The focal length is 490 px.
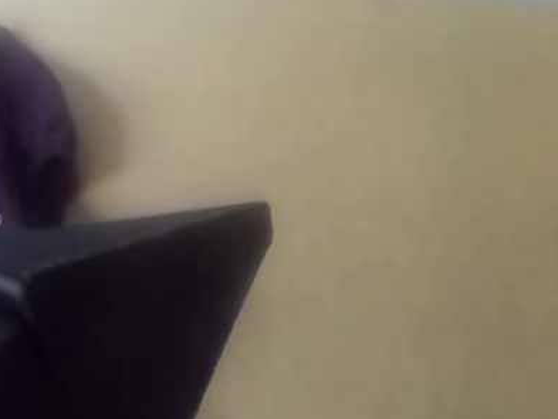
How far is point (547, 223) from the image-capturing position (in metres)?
0.342

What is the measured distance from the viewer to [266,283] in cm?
35.1

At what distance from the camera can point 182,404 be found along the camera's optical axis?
3.33 inches

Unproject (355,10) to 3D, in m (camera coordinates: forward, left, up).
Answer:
(0.497, -0.079, 0.216)

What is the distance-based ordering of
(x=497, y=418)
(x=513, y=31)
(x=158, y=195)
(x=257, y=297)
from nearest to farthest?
(x=497, y=418), (x=257, y=297), (x=158, y=195), (x=513, y=31)

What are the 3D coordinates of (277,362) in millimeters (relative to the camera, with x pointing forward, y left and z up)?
(321, 6, -104)

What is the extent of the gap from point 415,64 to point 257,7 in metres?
0.194

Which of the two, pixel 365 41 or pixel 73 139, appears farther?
pixel 365 41

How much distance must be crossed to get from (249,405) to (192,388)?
0.789 ft

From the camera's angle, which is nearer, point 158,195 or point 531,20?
point 158,195

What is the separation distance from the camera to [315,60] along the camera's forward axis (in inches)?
18.12

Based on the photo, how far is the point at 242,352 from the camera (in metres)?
0.327

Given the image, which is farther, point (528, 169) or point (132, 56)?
point (132, 56)

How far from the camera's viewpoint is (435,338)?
1.032 feet

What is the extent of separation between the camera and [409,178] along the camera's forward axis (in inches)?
15.00

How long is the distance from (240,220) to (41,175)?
35.3 centimetres

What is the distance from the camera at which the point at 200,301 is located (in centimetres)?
8.8

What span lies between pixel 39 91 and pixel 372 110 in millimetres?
325

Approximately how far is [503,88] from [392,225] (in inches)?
7.37

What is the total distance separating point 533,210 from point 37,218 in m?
0.395

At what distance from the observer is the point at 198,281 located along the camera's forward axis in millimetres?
86

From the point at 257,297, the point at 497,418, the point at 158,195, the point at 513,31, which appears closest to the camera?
the point at 497,418

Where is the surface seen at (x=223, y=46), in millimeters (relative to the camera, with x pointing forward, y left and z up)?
(486, 62, 164)
